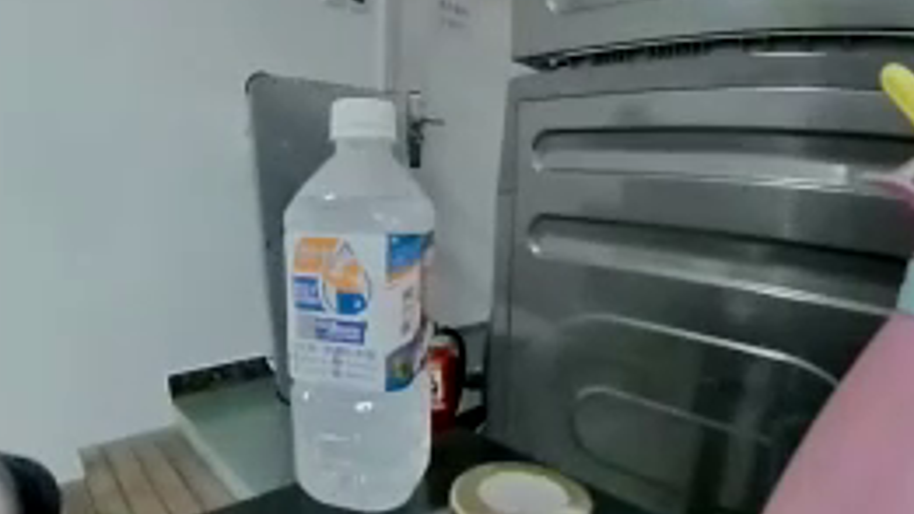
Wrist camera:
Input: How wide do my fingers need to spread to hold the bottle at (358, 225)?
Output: About 6.3cm.
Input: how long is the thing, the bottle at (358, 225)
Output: About 20.2cm.
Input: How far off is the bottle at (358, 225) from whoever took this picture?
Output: About 22.7cm.
